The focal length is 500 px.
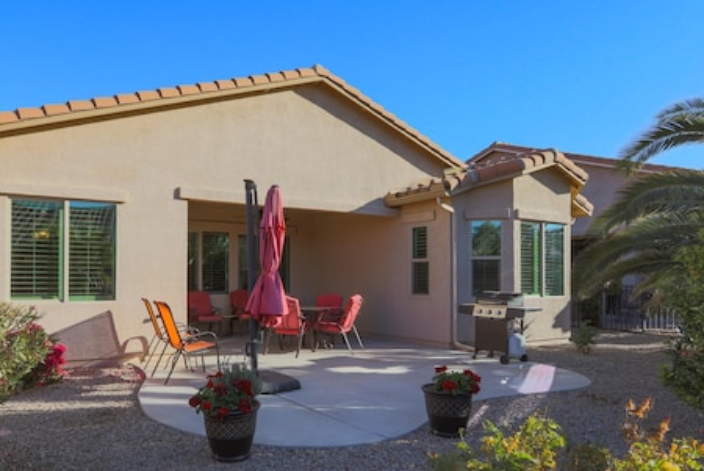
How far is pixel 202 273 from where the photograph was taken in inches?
487

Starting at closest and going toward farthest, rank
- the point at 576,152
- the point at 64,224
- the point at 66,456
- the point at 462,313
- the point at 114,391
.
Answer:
the point at 66,456, the point at 114,391, the point at 64,224, the point at 462,313, the point at 576,152

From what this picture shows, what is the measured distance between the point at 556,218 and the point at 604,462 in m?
9.81

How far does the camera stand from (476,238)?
11.1 m

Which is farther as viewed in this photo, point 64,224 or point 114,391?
point 64,224

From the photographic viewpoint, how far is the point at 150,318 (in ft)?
26.1

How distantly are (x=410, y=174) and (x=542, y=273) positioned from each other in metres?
3.69

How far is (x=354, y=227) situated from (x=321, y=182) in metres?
2.27

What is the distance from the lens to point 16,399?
596 centimetres

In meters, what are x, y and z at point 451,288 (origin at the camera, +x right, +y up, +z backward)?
(1.99, -1.10, -10.46)

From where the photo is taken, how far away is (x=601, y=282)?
478 inches

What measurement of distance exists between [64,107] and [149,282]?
10.3ft

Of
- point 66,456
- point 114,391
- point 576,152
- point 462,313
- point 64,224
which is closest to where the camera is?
point 66,456

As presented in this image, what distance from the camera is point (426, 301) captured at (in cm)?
1093

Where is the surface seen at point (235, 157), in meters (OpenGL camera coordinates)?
(-2.26, 1.50, -9.68)

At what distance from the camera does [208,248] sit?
12.5 m

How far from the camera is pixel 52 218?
25.5 ft

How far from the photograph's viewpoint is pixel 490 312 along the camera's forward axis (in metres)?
9.20

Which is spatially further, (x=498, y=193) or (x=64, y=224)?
(x=498, y=193)

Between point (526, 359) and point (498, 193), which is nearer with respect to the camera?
point (526, 359)

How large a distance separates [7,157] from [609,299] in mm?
17629

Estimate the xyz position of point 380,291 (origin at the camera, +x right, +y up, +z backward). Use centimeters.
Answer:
(66, -134, -1194)

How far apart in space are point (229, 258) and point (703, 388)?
10.3 metres
